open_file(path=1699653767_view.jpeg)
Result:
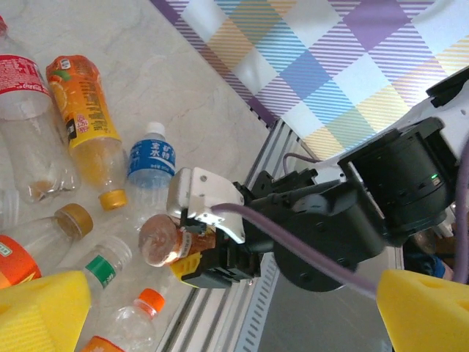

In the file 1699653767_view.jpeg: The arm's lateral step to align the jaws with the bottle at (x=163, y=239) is 7.1 centimetres left.
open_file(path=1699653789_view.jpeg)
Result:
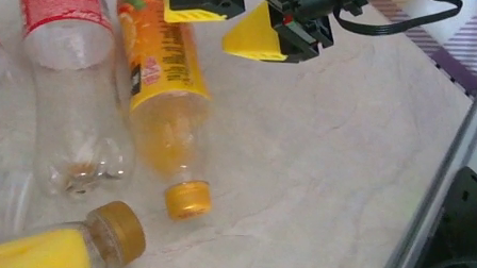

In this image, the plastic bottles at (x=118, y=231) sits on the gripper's left.
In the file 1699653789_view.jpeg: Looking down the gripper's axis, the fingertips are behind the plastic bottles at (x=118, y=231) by 12.0 centimetres.
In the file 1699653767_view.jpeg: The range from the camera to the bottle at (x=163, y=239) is 30.4 centimetres.
